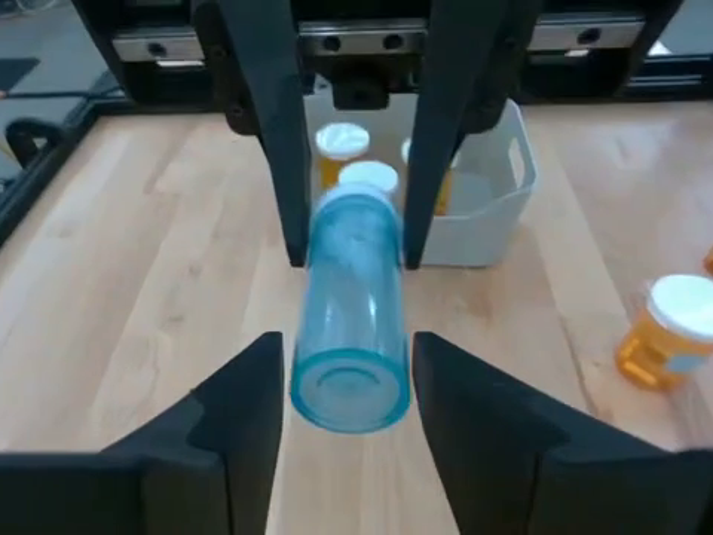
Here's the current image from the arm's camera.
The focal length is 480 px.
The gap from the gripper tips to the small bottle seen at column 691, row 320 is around 0.251 meters.
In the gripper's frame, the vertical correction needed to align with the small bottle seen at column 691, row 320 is 0.058 meters down.
